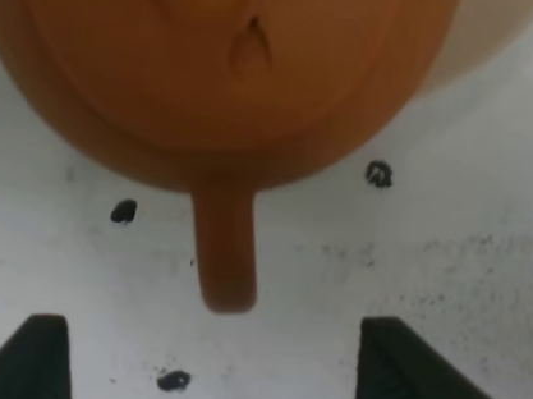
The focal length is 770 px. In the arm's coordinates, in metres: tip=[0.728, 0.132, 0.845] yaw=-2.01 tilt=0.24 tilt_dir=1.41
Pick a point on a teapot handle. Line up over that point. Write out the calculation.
Teapot handle: pixel (225, 252)
Spot straight below the gripper: (240, 268)
Offset right in the picture ≈ -0.004 m
Offset up in the picture ≈ 0.003 m
Picture right, in the arm's axes = (cos(yaw), sin(yaw)) = (cos(-2.01), sin(-2.01)) = (-0.425, -0.905)
Picture up, in the arm's axes = (-sin(yaw), cos(yaw)) = (0.905, -0.425)
Move = offset right · picture right + offset up · picture up = -0.004 · (-0.425, -0.905) + 0.003 · (0.905, -0.425) = (0.004, 0.002) m
New position = tip + move = (0.728, 0.132) + (0.004, 0.002) = (0.732, 0.134) m
Length of the move = √(0.004² + 0.002²) = 0.004 m
Lined up before the move (within 0.02 m)? 0.004 < 0.02, so yes
